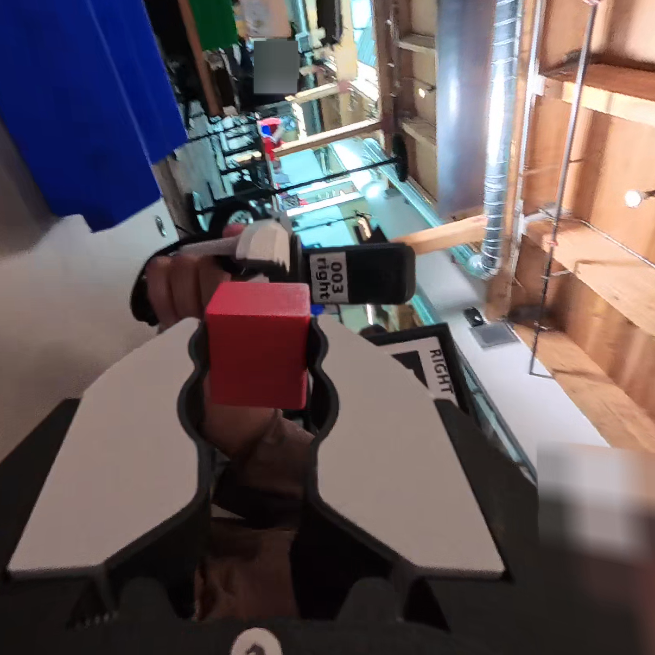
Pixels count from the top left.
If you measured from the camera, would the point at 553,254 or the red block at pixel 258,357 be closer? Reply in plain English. The red block at pixel 258,357, by the look of it.
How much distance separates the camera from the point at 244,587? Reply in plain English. The point at 244,587 sits about 0.473 m away.
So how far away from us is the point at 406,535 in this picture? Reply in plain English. Somewhere near 0.067 m.
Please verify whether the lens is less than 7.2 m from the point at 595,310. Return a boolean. True
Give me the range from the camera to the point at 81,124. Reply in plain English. It's 0.322 m away.
